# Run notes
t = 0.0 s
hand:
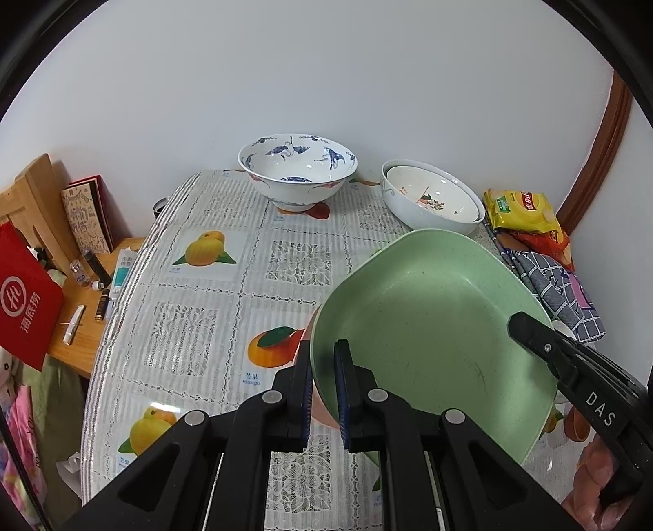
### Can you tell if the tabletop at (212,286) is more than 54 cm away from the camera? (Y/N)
N

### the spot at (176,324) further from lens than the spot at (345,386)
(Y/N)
Y

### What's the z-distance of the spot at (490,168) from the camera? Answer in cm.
approx. 42.8 cm

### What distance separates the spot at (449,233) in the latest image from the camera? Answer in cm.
approx. 15.1 cm

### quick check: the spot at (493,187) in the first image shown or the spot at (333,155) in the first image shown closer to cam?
the spot at (333,155) in the first image shown

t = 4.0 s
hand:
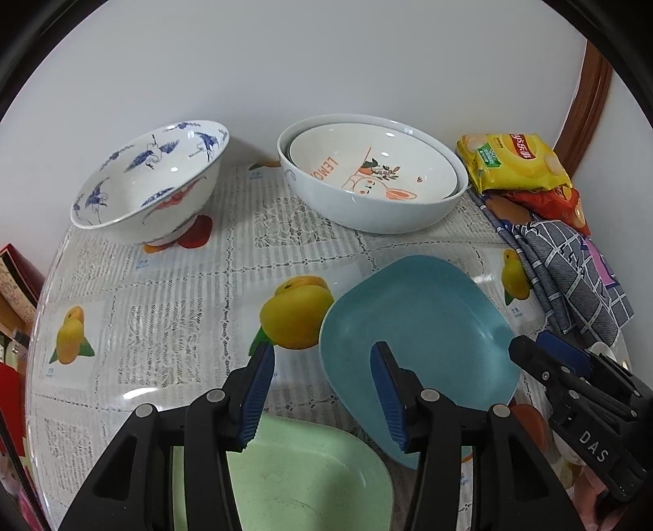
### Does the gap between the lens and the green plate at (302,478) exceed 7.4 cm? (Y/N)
Y

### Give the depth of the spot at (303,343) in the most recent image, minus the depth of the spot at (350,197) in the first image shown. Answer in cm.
-25.3 cm

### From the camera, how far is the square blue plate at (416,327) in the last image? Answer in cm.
approx. 18.2 cm

